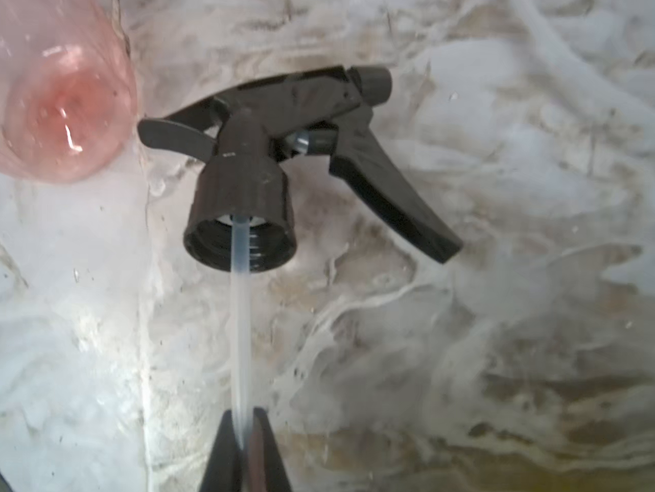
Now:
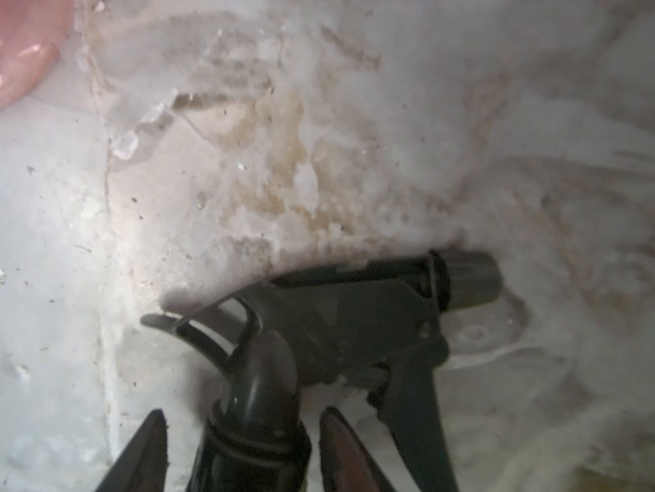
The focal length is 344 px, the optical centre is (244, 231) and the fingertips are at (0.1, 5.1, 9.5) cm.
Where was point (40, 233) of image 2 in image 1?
[104, 246]
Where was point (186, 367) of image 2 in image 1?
[196, 326]
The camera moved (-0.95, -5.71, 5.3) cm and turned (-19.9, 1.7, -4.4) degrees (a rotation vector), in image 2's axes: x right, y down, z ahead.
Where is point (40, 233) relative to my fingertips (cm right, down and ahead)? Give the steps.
In image 1: (104, 246)
Lens distortion: small
Without the rotation = (104, 246) rotated by (19.9, -1.7, 4.4) degrees = (88, 110)
Shift in y = 110 - 233 = -123 px
Pixels from centre = 110 - 231 = -121 px
Depth = (focal length × move down - pixels from centre × move ahead) / shift = (344 × (-5.71) - (-121) × 5.3) / (-123) = (-1964.24 - (-641.3)) / (-123) = -1322.94 / (-123) = 10.8 cm
Right of the camera = (x - centre x) × depth / focal length = (40 - 244) × 10.8 / 344 = -6.4 cm
Down from the camera = (y - centre y) × depth / focal length = (233 - 231) × 10.8 / 344 = 0.1 cm
Offset = (right, down, depth) - fingertips = (-6.4, 0.1, 10.8) - (0.1, 5.1, 9.5) = (-6.5, -5.0, 1.3) cm
Is that point where the fingertips would close? no
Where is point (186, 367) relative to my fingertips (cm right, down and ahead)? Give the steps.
In image 1: (196, 326)
Lens distortion: small
Without the rotation = (196, 326) rotated by (19.9, -1.7, 4.4) degrees = (185, 200)
Shift in y = 200 - 367 = -167 px
Pixels from centre = 200 - 231 = -31 px
Depth = (focal length × move down - pixels from centre × move ahead) / shift = (344 × (-5.71) - (-31) × 5.3) / (-167) = (-1964.24 - (-164.3)) / (-167) = -1799.94 / (-167) = 10.8 cm
Right of the camera ≈ -1.8 cm
Down from the camera ≈ 4.0 cm
Offset = (right, down, depth) - fingertips = (-1.8, 4.0, 10.8) - (0.1, 5.1, 9.5) = (-1.9, -1.1, 1.3) cm
Is that point where the fingertips would close? no
